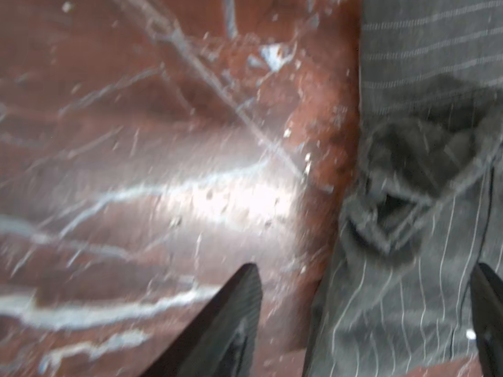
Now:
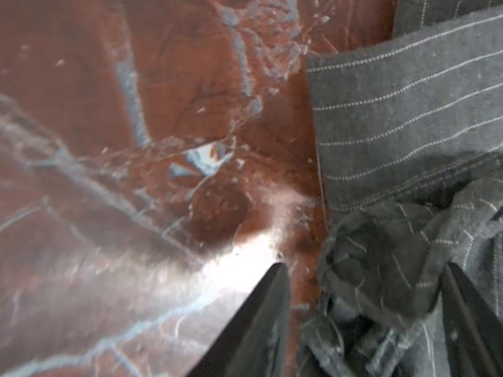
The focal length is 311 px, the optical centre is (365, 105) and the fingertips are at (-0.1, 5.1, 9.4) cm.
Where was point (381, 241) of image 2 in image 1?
[402, 146]
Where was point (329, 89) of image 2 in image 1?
[378, 10]
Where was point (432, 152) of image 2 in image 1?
[446, 76]
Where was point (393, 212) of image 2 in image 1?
[411, 125]
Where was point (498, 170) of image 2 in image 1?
[496, 104]
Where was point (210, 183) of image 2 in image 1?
[274, 76]
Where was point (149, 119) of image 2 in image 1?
[238, 17]
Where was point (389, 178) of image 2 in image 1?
[412, 92]
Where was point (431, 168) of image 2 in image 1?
[444, 90]
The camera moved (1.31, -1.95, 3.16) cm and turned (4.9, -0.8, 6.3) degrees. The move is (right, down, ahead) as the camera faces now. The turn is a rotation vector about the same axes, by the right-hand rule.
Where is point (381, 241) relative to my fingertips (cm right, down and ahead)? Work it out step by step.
In image 1: (402, 146)
Lens distortion: small, but non-square pixels can throw off triangulation
Depth: about 9.7 cm
Right of the camera: about 0.5 cm
Down from the camera: about 3.9 cm
From the fingertips = (right, down, depth) - fingertips = (0.5, 3.9, 9.7) - (-0.1, 5.1, 9.4) = (0.6, -1.2, 0.3) cm
Between the fingers? maybe
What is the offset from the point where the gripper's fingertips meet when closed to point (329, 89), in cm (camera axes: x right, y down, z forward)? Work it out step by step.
In image 1: (378, 10)
Lens distortion: small, but non-square pixels can throw off triangulation
Depth: about 8.9 cm
Right of the camera = (x - centre x) * depth / focal length = (329 - 365) * 8.9 / 311 = -1.0 cm
Down from the camera = (y - centre y) * depth / focal length = (89 - 105) * 8.9 / 311 = -0.5 cm
From the fingertips = (right, down, depth) - fingertips = (-1.0, -0.5, 8.9) - (-0.1, 5.1, 9.4) = (-0.9, -5.6, -0.5) cm
Between the fingers? no
